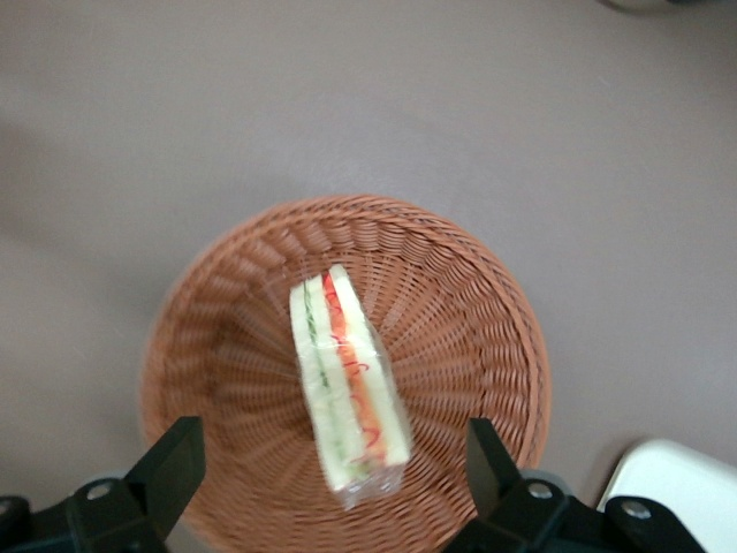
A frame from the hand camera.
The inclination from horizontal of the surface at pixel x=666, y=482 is 0 deg.
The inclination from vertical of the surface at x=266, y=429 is 79 deg.
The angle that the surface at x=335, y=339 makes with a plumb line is 48 deg.
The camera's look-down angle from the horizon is 86 deg.
